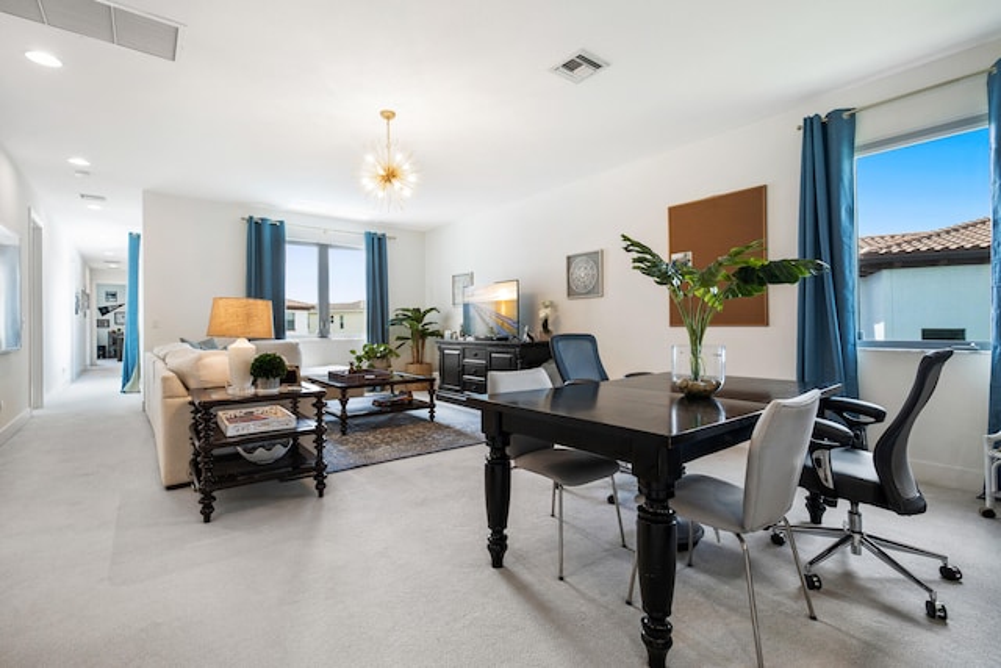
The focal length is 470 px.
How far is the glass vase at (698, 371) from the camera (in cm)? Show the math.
Edges: (671, 371), (725, 371)
Actual span ≈ 25.0 cm
Span in pixels = 725 - 671 = 54 px
Depth = focal length * actual span / span in pixels = 470 * 25.0 / 54 = 217.6 cm
